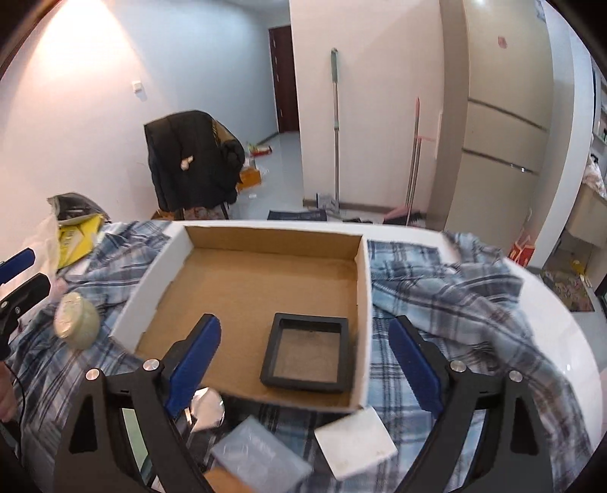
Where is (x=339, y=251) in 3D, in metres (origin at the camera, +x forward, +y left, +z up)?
(0.273, -0.044, 0.002)

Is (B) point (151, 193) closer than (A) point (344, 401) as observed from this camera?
No

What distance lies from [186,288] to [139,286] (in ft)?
0.206

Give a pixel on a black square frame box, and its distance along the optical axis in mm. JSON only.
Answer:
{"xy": [305, 353], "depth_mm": 198}

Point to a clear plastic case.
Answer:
(262, 453)

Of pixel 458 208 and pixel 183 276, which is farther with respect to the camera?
pixel 458 208

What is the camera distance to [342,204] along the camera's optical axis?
1.706 metres

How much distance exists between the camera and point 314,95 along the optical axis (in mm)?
1242

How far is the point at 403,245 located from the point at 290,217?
1.427m

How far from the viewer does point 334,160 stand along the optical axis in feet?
4.931

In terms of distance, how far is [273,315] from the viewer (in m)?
0.232

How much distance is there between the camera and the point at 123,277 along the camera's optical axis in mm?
265

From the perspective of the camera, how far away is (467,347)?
0.180 m

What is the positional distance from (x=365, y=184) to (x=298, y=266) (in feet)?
4.703

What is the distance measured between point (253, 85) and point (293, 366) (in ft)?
12.429

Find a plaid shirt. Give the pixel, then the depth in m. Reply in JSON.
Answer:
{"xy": [455, 300], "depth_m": 0.195}

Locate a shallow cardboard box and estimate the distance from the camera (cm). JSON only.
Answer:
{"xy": [175, 262], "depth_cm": 27.3}

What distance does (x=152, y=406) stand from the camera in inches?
1.81

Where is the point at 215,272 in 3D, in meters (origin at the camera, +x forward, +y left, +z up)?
(0.279, 0.109, -0.024)

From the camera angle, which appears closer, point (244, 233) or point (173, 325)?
point (173, 325)

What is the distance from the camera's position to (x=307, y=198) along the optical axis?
1.769m
